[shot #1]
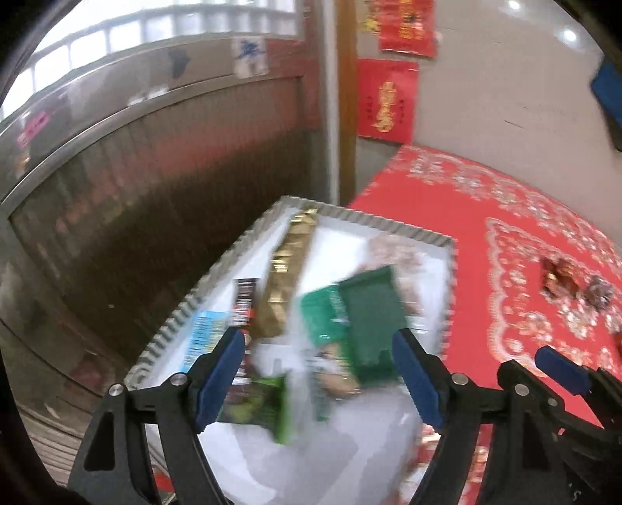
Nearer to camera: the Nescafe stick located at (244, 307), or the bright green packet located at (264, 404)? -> The bright green packet.
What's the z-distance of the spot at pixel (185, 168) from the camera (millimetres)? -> Approximately 302 mm.
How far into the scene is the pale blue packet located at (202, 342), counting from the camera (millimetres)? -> Approximately 185 mm.
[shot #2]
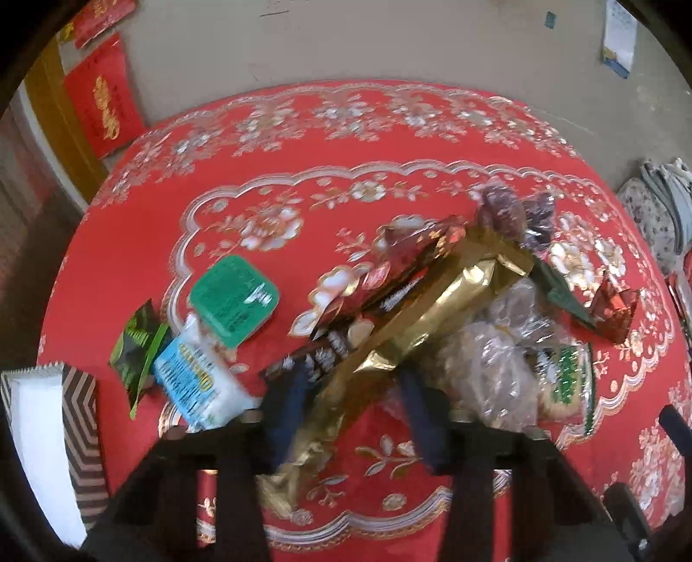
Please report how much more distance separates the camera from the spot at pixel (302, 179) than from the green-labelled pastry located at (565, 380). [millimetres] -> Approximately 98 mm.
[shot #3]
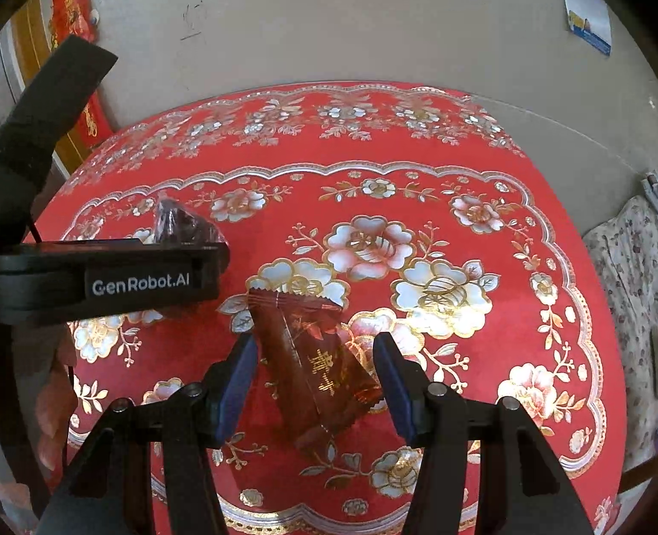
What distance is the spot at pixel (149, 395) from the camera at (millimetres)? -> Approximately 119 mm.
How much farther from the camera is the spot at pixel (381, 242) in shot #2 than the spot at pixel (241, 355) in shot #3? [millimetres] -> 86 mm.
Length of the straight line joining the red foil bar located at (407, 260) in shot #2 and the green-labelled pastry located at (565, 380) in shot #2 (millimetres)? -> Approximately 123 mm.
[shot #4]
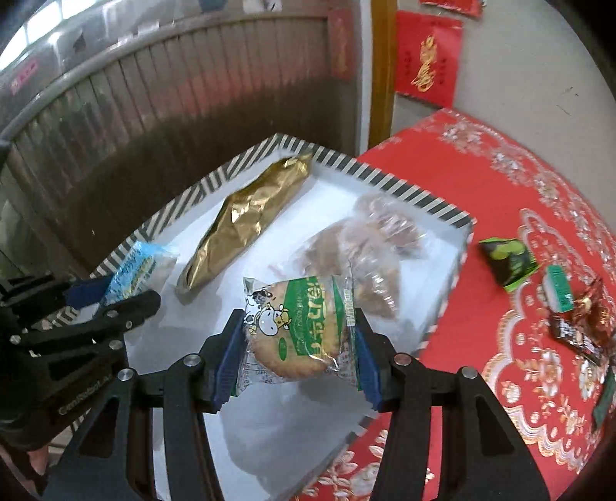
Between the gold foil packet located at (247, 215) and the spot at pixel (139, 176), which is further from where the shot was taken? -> The spot at pixel (139, 176).
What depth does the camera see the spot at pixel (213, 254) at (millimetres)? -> Approximately 165 mm.
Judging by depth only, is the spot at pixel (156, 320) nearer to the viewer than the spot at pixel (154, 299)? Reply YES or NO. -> NO.
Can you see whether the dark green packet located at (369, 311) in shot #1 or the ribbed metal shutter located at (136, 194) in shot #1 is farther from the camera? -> The ribbed metal shutter.
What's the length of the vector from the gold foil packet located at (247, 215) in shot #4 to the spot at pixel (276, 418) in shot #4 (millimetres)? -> Approximately 155 mm.
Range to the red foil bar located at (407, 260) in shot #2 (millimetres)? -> Approximately 117 mm.
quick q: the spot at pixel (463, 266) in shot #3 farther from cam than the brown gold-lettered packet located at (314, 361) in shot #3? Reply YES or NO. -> YES.
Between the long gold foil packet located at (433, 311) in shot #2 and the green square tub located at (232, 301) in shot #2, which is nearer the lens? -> The long gold foil packet.
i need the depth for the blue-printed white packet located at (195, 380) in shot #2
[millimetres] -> Approximately 111 mm.
